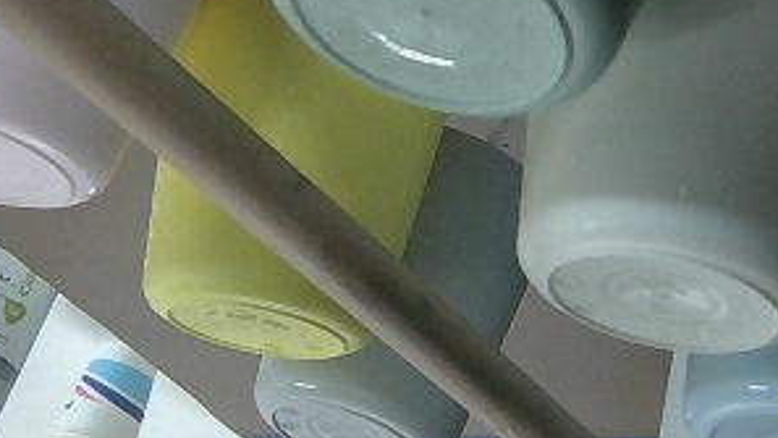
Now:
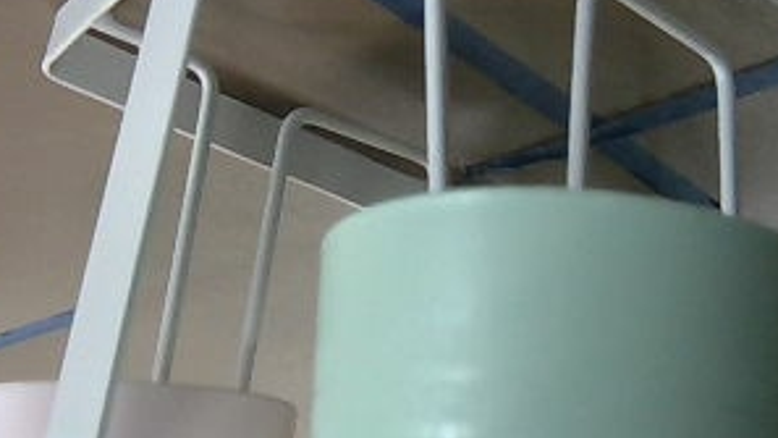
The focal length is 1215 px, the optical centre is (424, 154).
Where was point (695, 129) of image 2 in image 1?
out of view
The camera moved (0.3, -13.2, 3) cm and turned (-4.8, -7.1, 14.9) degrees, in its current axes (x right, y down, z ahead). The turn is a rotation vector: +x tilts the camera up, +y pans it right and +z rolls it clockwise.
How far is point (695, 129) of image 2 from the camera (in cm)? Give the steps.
Match in image 1: out of view, so can't triangulate
Depth by eye ≈ 28.8 cm
